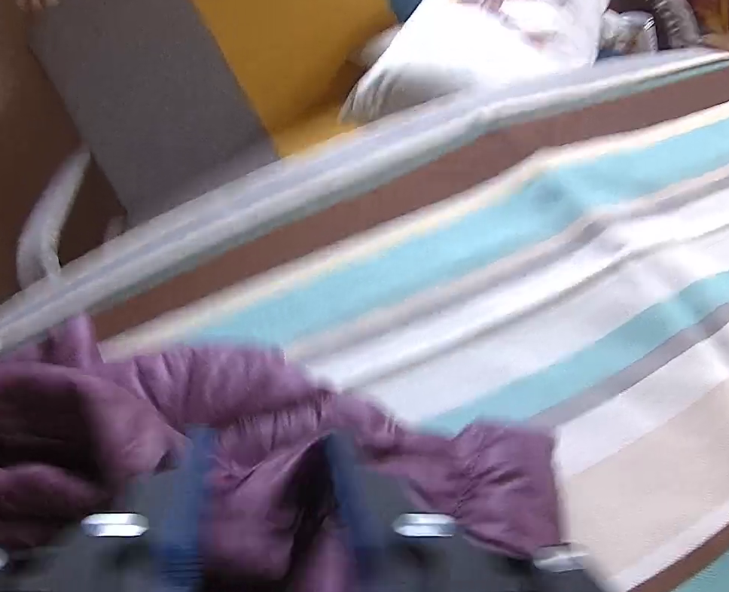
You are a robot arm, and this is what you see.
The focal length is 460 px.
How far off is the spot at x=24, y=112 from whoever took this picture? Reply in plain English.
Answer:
In camera coordinates, the spot at x=24, y=112 has a depth of 39.6 in.
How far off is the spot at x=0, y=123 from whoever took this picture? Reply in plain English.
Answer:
In camera coordinates, the spot at x=0, y=123 has a depth of 39.1 in.
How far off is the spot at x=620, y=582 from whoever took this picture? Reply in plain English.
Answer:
In camera coordinates, the spot at x=620, y=582 has a depth of 4.2 in.
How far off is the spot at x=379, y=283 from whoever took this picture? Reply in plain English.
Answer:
In camera coordinates, the spot at x=379, y=283 has a depth of 9.1 in.
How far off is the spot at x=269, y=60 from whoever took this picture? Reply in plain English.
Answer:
In camera coordinates, the spot at x=269, y=60 has a depth of 34.2 in.
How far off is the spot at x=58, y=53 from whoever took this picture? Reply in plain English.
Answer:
In camera coordinates, the spot at x=58, y=53 has a depth of 29.6 in.
